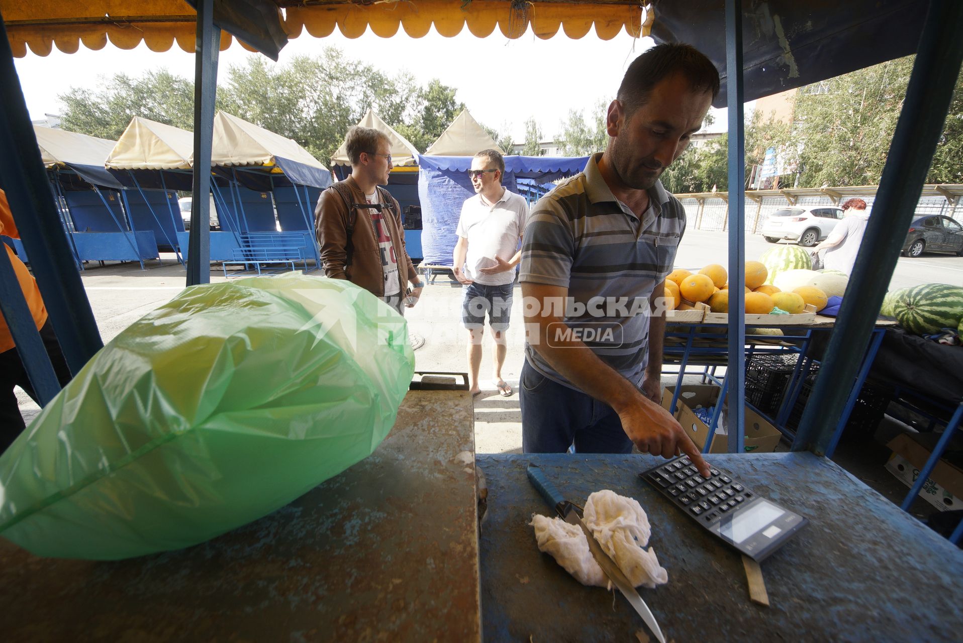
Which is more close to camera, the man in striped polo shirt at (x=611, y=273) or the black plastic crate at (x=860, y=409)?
The man in striped polo shirt, by the look of it.

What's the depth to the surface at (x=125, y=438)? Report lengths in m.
Depth: 0.445 m.

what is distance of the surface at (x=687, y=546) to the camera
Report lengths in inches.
24.3 in or so.

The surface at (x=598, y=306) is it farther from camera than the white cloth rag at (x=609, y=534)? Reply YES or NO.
YES

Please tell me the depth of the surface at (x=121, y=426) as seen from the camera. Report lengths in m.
Depth: 0.447 m.

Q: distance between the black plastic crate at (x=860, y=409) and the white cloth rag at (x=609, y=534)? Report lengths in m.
I'd say 1.724 m.

